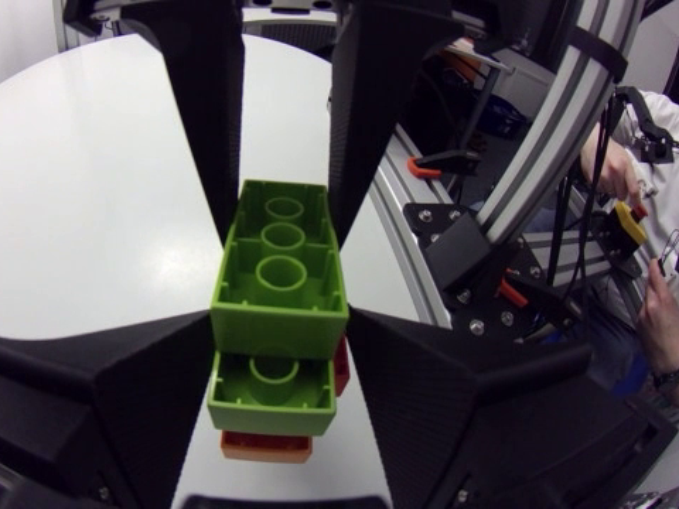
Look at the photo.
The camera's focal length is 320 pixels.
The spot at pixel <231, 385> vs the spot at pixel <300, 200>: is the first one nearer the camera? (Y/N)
Y

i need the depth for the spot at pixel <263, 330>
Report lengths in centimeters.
7.8

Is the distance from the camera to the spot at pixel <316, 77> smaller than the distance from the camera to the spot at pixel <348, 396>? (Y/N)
N

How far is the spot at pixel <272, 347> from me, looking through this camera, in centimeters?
7.9

